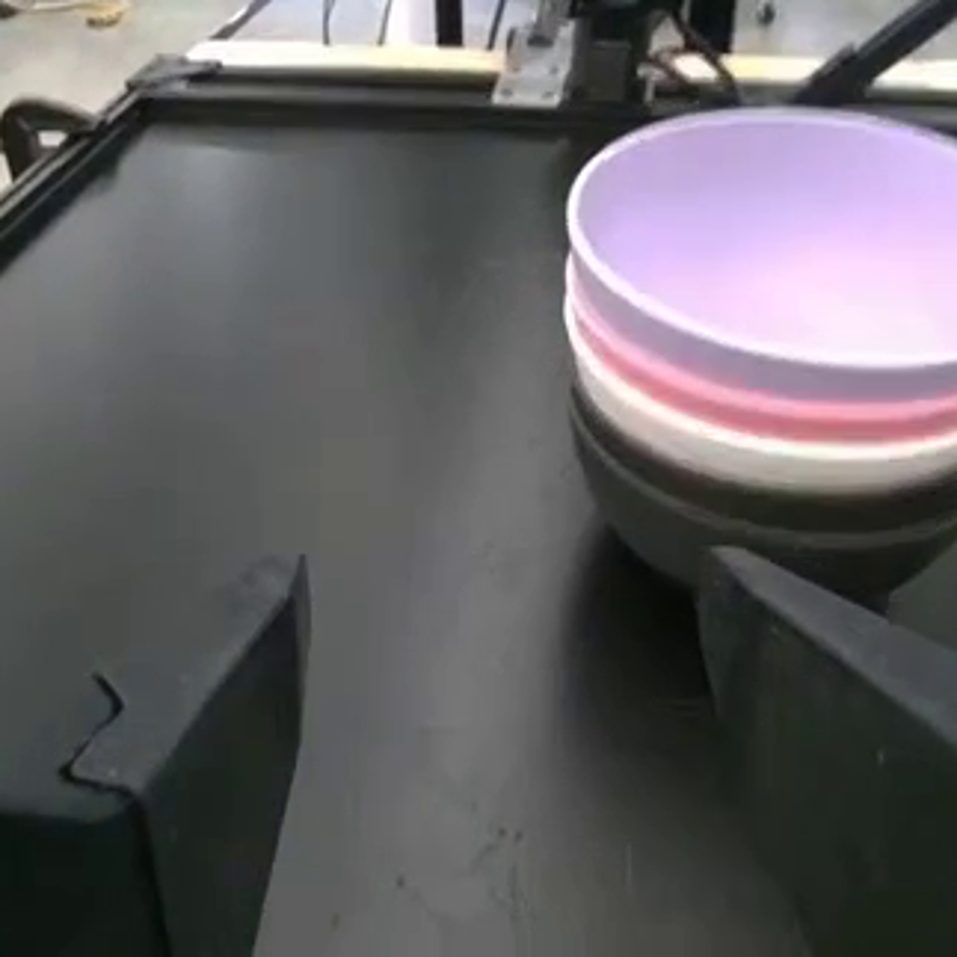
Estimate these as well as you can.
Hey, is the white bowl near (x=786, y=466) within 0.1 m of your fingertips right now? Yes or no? no
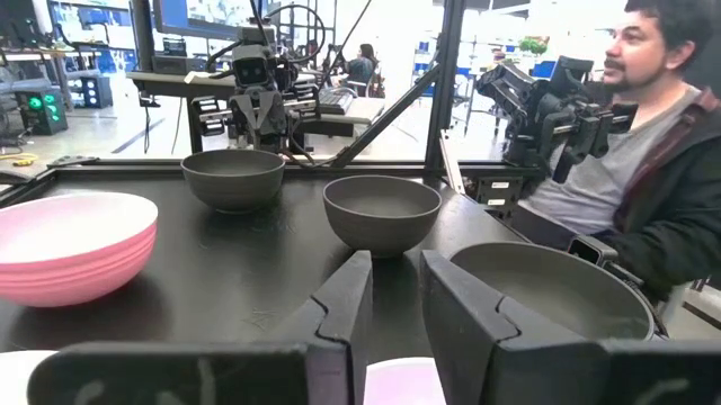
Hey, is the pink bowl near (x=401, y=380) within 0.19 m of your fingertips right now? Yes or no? yes
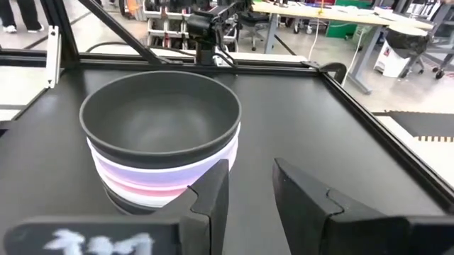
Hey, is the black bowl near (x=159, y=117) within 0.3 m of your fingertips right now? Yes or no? yes
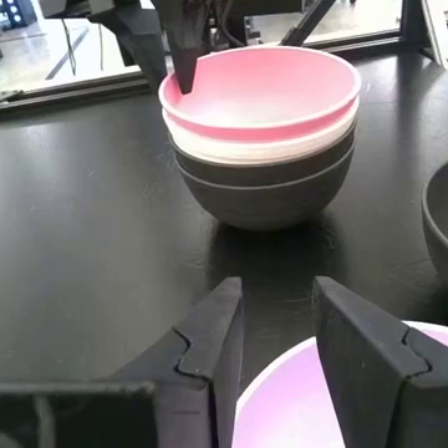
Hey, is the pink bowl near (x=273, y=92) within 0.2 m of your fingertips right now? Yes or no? no
